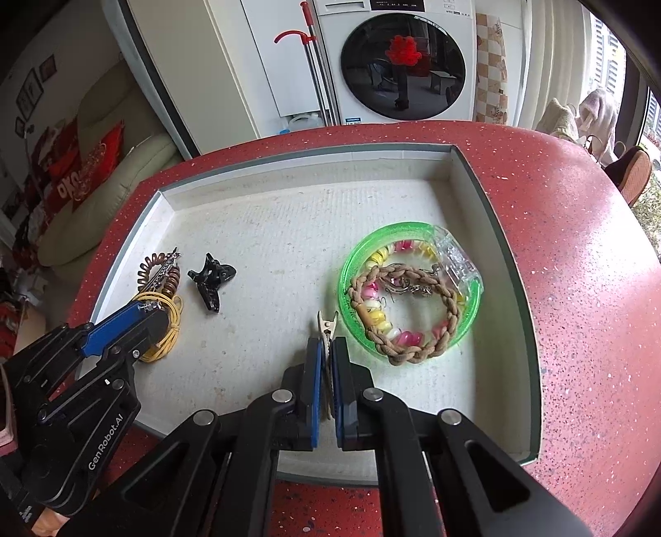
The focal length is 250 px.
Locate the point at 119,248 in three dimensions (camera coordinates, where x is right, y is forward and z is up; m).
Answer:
(-0.269, 0.253, 0.045)

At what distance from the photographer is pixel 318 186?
0.683ft

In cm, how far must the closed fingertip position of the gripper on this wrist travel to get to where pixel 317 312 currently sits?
2.6

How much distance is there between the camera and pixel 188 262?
19.4 cm

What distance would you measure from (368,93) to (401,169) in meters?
0.921

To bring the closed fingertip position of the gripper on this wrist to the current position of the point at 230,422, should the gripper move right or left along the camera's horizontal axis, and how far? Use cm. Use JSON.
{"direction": "left", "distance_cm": 3.1}

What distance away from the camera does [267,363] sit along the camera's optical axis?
0.444 feet

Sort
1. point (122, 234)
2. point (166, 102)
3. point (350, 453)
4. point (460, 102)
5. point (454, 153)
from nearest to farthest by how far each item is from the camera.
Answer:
point (350, 453) → point (454, 153) → point (122, 234) → point (166, 102) → point (460, 102)

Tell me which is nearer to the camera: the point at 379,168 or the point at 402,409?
the point at 402,409

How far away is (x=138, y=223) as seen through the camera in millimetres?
198

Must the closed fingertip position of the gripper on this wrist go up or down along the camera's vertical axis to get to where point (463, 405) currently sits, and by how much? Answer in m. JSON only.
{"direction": "down", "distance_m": 0.025}

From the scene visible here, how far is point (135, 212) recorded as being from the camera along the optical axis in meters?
0.292

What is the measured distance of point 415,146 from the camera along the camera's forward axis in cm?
16.9

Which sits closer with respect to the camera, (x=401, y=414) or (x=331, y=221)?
(x=401, y=414)

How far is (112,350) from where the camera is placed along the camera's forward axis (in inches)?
3.74

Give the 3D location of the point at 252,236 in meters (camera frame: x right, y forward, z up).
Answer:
(-0.055, 0.190, 0.036)

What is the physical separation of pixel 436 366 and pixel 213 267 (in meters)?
0.147

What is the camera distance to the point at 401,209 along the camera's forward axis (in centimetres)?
17.6

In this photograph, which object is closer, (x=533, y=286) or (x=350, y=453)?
(x=350, y=453)

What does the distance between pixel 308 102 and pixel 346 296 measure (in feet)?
3.621

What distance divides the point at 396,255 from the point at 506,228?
0.330ft

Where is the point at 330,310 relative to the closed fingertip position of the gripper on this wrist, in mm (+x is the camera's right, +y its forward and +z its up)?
(3, 15, 20)

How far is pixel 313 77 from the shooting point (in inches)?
24.90

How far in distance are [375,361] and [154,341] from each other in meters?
0.131

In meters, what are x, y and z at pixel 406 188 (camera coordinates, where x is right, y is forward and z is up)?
(0.067, 0.187, 0.075)

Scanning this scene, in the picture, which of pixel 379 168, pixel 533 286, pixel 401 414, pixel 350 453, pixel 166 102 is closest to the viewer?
pixel 401 414

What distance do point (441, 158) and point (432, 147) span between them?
0.011 meters
